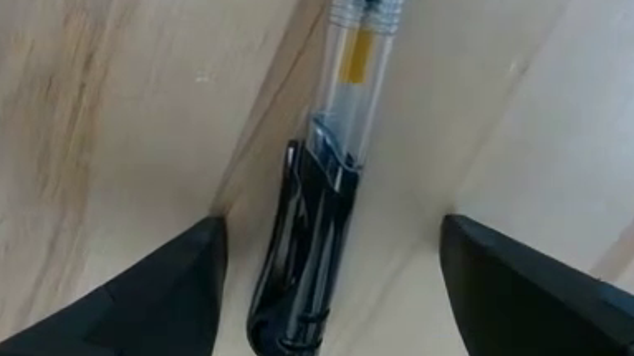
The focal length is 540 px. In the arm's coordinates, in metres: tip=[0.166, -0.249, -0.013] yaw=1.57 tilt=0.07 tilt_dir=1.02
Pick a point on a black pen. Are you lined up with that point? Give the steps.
Black pen: at (331, 159)
Where the gripper would land: (328, 241)
Offset right in the image ~ -0.002 m
Offset up in the image ~ 0.023 m
Image right, in the arm's axes = (cos(yaw), sin(yaw)) = (cos(1.57), sin(1.57)) = (0.001, 1.000)
Image up, in the arm's axes = (-sin(yaw), cos(yaw)) = (-1.000, 0.001)
Move = offset right * image right + offset up * image up = -0.002 * (0.001, 1.000) + 0.023 * (-1.000, 0.001) = (-0.023, -0.002) m
Target = tip + move = (0.166, -0.249) + (-0.023, -0.002) = (0.143, -0.251) m
Distance to move = sqrt((-0.023)**2 + (-0.002)**2) = 0.023 m
Lined up (within 0.02 m)? 0.023 >= 0.02, so no
